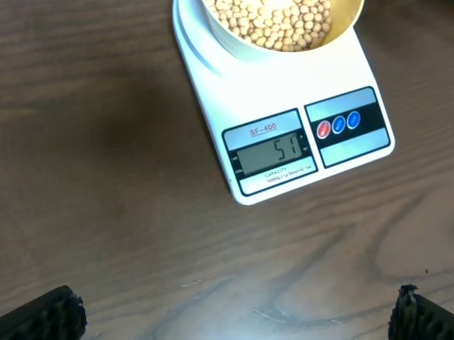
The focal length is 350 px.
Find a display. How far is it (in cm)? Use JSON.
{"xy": [278, 151], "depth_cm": 27.8}
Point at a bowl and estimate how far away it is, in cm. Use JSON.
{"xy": [245, 48], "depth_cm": 22.8}
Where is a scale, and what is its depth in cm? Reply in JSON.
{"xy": [295, 109], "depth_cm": 28.2}
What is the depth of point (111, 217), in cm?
26.8
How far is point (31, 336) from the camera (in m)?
0.078
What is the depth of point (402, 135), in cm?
31.9
